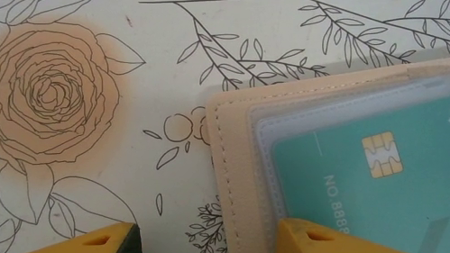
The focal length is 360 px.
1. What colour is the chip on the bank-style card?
Gold
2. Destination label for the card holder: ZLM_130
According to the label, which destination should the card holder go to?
The card holder should go to ZLM_130.
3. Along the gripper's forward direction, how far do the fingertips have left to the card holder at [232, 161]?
1.5 centimeters more.
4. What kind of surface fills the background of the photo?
It is a pale surface printed with line drawings of flowers and leaves.
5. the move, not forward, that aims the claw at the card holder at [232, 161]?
Shift it 0.7 centimeters to the right and 1.4 centimeters up.
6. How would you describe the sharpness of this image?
Slightly soft and grainy
